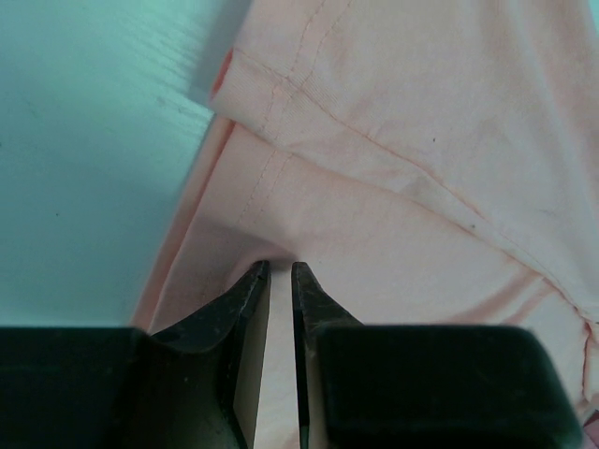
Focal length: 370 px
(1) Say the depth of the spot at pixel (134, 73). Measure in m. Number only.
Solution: 0.103
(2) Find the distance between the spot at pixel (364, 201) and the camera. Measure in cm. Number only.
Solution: 16.6
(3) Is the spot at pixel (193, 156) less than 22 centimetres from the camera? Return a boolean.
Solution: true
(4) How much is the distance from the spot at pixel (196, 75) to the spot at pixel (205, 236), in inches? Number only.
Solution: 2.2
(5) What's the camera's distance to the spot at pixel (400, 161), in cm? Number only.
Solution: 15.6
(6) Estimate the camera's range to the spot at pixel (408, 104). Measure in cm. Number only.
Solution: 14.8
